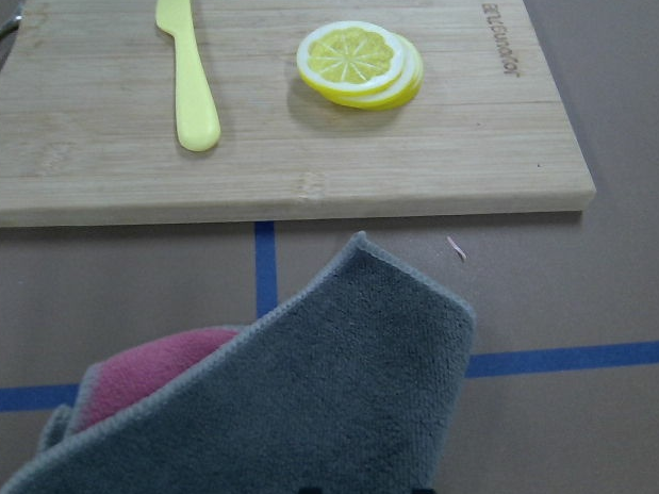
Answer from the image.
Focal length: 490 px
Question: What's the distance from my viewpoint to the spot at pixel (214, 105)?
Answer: 0.265 m

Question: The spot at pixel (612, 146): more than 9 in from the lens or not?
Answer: yes

